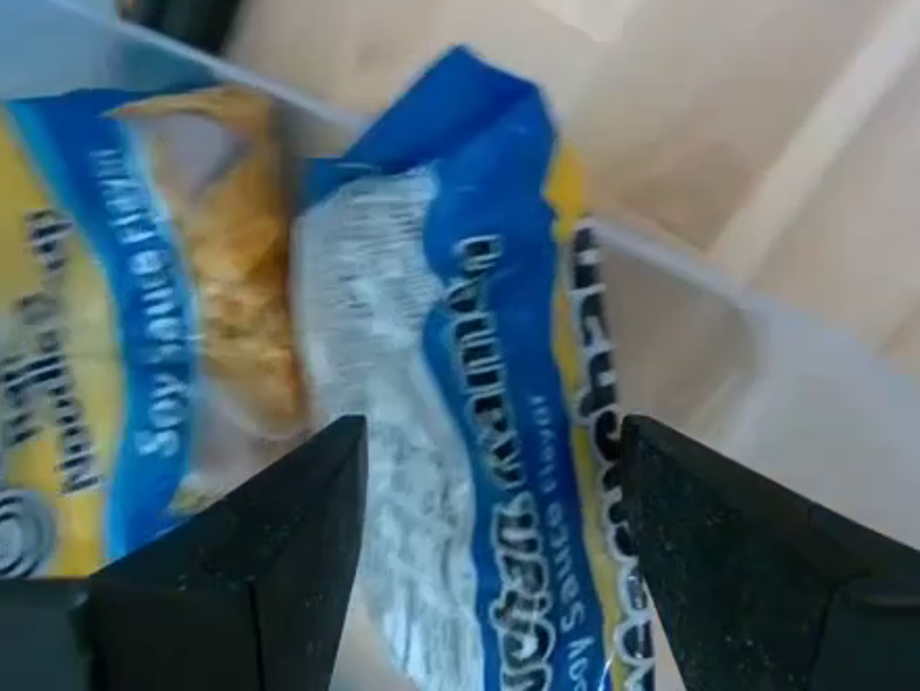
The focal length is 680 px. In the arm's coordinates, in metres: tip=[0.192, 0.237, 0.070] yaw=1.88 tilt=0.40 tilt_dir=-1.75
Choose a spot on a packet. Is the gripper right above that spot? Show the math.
Packet: at (40, 236)
Where the gripper would land: (491, 441)
Error right in the image ~ -0.089 m
Error up in the image ~ 0.031 m
Image right, in the arm's axes = (cos(yaw), sin(yaw)) = (cos(1.88), sin(1.88)) = (-0.304, 0.953)
Image up, in the arm's axes = (-sin(yaw), cos(yaw)) = (-0.953, -0.304)
Move = error right * image right + error up * image up = -0.089 * (-0.304, 0.953) + 0.031 * (-0.953, -0.304) = (-0.002, -0.094) m
Goal = tip + move = (0.192, 0.237) + (-0.002, -0.094) = (0.190, 0.143) m
Distance to move = sqrt((-0.002)**2 + (-0.094)**2) = 0.094 m
Lined up (within 0.02 m)? 0.094 >= 0.02, so no
